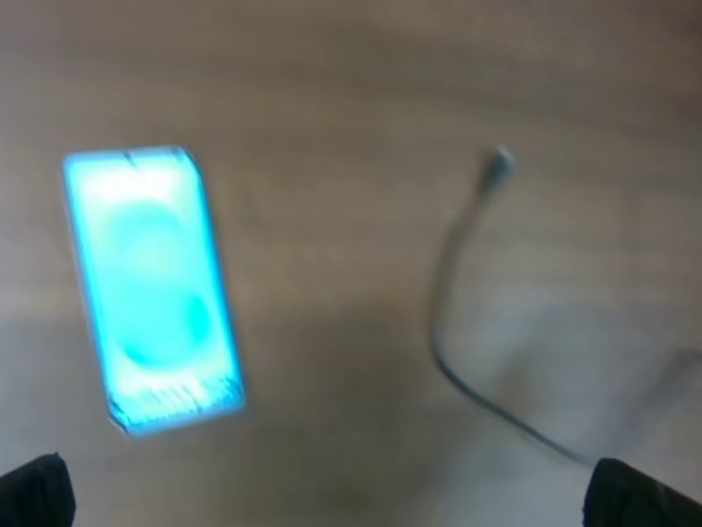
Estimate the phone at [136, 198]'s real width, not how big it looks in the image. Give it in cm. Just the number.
7.3

